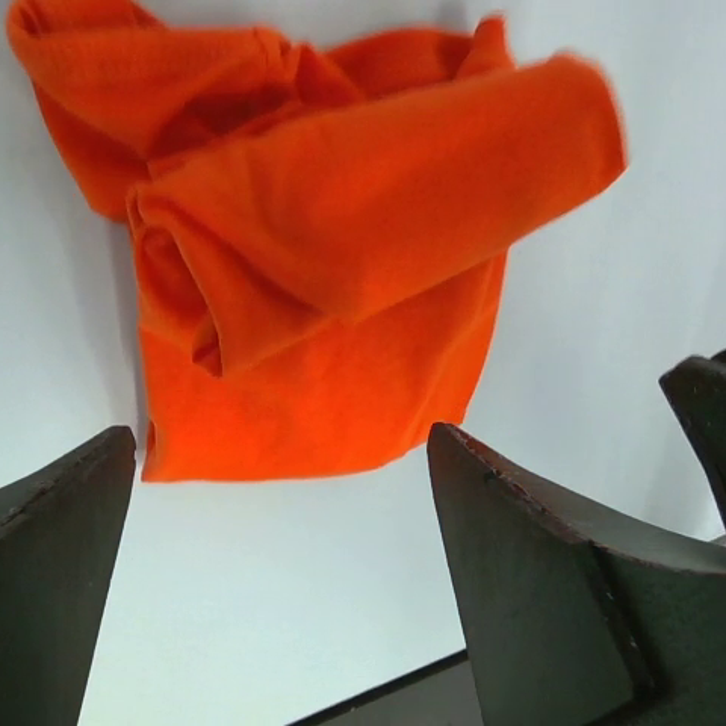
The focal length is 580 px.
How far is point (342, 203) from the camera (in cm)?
16.3
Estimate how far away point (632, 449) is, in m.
0.421
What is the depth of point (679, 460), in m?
0.456
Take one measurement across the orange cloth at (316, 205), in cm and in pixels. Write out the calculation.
True span ~ 16.5 cm
Edges: (316, 49), (316, 475)
Span in the image = 475 - 49 = 426 px
